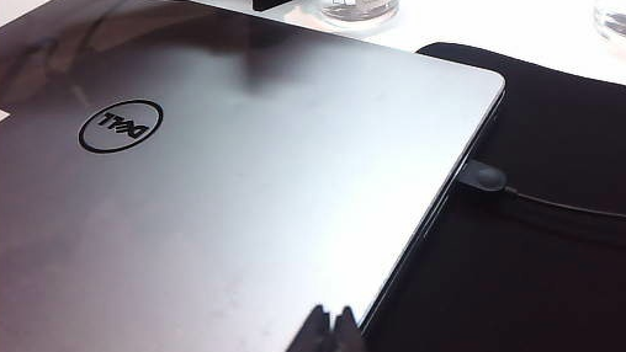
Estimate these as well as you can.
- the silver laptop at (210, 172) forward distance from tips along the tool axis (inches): 5.2
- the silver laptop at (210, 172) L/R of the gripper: left
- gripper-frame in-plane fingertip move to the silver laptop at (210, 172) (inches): left by 2.8, then down by 2.7
